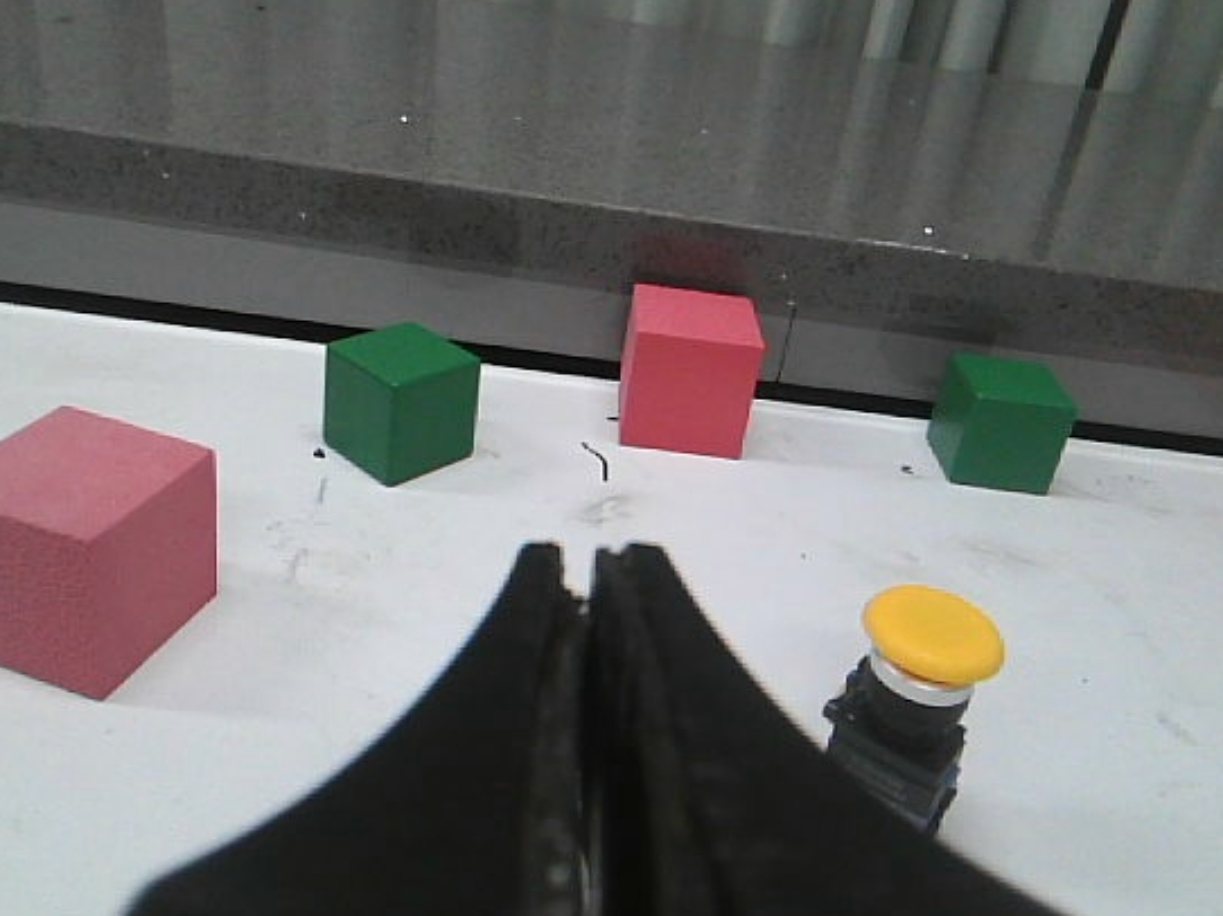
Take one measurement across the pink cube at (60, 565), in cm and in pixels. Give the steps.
Real size ≈ 8.2 cm
Edge pixels: (27, 674), (106, 418)
Size in pixels = sqrt((106 - 27)^2 + (674 - 418)^2) = 268 px
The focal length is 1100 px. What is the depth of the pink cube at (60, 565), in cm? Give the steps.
Distance from the camera = focal length * real size / size in pixels = 1100 * 8.2 / 268 = 33.7 cm
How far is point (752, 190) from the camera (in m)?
0.607
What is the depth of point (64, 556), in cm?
31.9
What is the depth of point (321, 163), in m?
0.547
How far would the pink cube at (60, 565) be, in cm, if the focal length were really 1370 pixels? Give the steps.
Distance from the camera = focal length * real size / size in pixels = 1370 * 8.2 / 268 = 41.9 cm
